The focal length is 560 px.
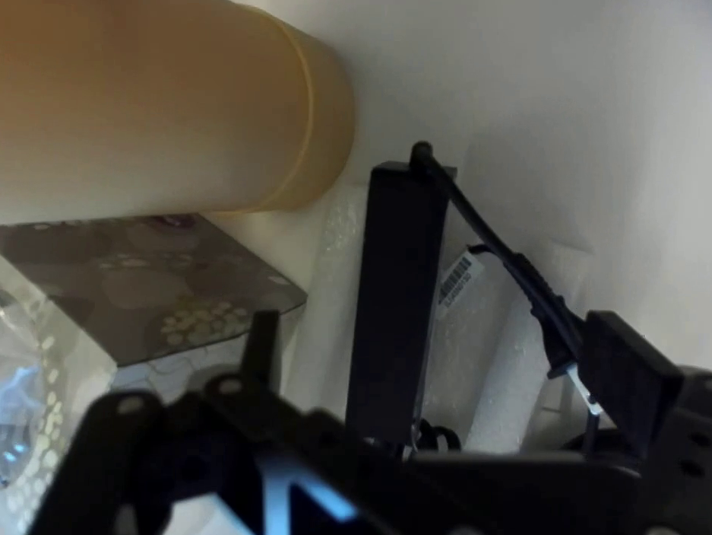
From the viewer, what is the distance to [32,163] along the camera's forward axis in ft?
0.46

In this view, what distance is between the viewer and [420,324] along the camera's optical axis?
0.20m

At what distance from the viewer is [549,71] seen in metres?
0.24

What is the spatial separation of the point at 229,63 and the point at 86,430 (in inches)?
5.18

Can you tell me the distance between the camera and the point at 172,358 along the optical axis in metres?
0.21

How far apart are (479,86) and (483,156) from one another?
30mm

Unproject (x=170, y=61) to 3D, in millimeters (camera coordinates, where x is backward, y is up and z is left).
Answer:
(-162, 61, 55)

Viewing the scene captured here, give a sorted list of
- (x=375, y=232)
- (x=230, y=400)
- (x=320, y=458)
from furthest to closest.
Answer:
(x=375, y=232), (x=230, y=400), (x=320, y=458)

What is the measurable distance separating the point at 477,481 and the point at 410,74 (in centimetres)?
20.9

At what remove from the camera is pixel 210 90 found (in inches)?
7.02

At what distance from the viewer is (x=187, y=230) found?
296mm

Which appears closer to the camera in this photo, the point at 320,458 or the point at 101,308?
the point at 320,458

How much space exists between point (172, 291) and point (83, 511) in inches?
6.59

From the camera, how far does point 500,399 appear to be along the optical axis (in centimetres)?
24.2

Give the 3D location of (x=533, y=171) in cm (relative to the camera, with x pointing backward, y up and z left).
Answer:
(-24.4, 4.1, -7.6)

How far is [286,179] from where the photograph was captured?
24.0 centimetres

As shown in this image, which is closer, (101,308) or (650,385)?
(650,385)
